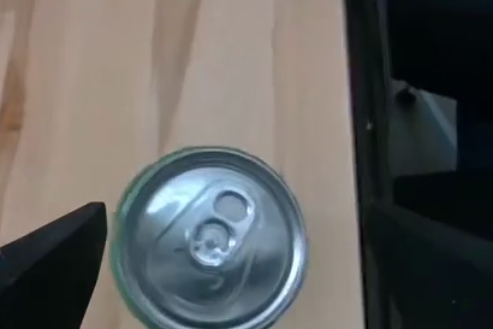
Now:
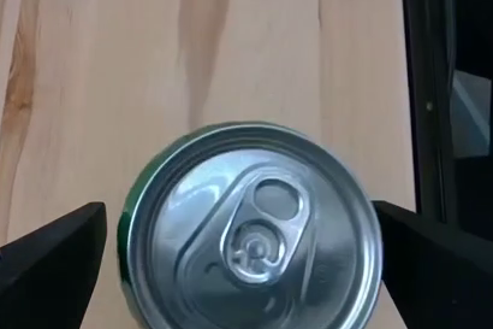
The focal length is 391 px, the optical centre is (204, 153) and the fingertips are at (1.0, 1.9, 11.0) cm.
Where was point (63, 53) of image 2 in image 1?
[49, 81]
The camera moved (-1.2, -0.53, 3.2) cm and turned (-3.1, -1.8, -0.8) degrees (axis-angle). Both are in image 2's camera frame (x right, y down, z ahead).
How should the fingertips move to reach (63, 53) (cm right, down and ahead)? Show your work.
In image 1: (49, 81)
Lens distortion: small
Corrected for the turn = (49, 81) rotated by (3.1, 1.8, 0.8) degrees = (63, 58)
Disparity in y = 58 - 53 = 5 px, too small to triangulate
Estimated depth ≈ 22.4 cm
Right of the camera = (x - centre x) × depth / focal length = (63 - 204) × 22.4 / 391 = -8.1 cm
Down from the camera = (y - centre y) × depth / focal length = (53 - 153) × 22.4 / 391 = -5.7 cm
From the fingertips = (right, down, depth) - fingertips = (-8.1, -5.7, 22.4) - (1.0, 1.9, 11.0) = (-9.1, -7.6, 11.4) cm
Between the fingers? no
